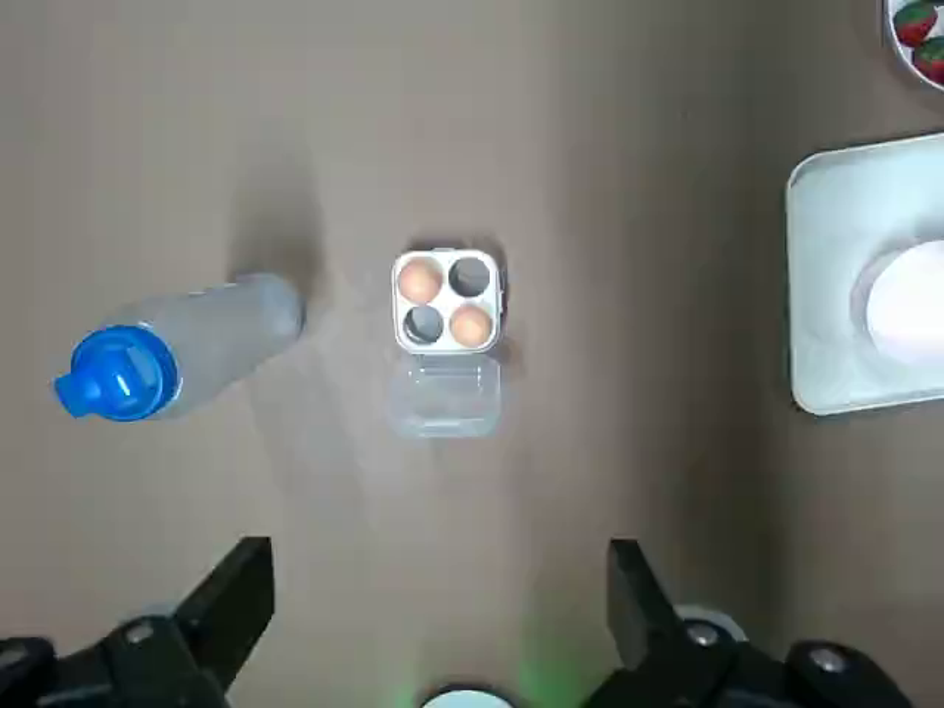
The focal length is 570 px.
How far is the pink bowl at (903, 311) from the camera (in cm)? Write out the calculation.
Real size ≈ 11.2 cm
Edges: (904, 251), (904, 363)
Size in pixels = 363 − 251 = 112 px
Distance from the camera = focal length × real size / size in pixels = 570 × 11.2 / 112 = 57.0 cm
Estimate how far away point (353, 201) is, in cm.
57.2
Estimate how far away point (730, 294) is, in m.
0.586
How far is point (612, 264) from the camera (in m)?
0.581
